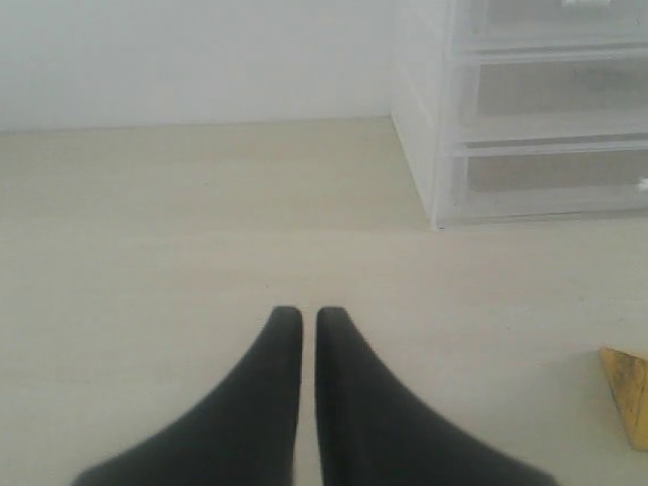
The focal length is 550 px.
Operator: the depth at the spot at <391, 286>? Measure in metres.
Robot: 0.428 metres
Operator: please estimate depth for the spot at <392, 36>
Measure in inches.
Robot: 24.8 inches
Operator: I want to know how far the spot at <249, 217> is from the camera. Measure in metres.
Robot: 0.516 metres
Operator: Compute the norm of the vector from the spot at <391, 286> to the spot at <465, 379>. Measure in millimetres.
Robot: 97 millimetres
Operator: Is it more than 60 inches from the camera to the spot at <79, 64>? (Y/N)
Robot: N
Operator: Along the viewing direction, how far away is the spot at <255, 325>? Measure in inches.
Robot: 15.7 inches
